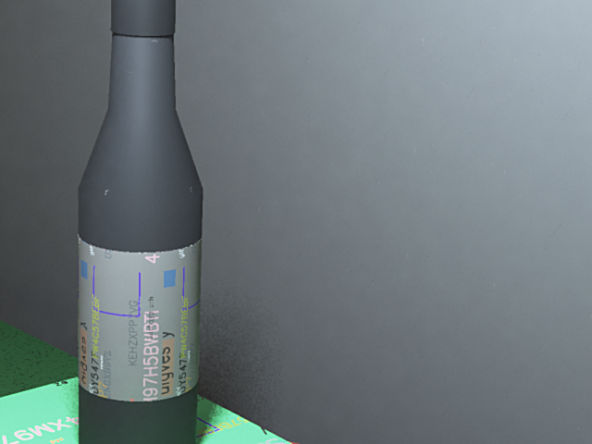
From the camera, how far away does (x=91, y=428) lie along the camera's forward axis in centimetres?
65.9

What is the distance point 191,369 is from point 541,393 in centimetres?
24.3

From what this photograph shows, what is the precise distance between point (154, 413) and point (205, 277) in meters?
0.36

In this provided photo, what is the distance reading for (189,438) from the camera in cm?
67.0

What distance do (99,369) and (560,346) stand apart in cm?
28.4

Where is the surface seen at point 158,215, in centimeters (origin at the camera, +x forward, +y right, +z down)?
(62.3, -6.4, -0.3)

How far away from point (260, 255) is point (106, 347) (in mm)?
325

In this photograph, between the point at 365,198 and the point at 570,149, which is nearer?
the point at 570,149

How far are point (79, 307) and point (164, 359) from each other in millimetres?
50

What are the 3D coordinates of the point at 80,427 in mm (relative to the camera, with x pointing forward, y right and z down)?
(668, -107, 102)

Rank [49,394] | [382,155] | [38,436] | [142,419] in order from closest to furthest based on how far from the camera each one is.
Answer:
1. [142,419]
2. [38,436]
3. [49,394]
4. [382,155]

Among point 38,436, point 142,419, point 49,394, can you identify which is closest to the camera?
point 142,419

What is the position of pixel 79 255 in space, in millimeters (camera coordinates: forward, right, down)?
(646, -105, 16)

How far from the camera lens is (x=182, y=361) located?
0.65m

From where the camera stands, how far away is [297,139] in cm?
91.1

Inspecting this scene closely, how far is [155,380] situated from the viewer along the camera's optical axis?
64.5 centimetres

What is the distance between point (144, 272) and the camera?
0.63 metres

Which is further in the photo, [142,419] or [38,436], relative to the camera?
[38,436]

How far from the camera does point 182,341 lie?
649 millimetres

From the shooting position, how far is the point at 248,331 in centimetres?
98.1

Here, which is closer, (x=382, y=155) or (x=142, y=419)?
(x=142, y=419)

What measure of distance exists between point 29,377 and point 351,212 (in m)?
0.28

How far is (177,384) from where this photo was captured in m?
0.65
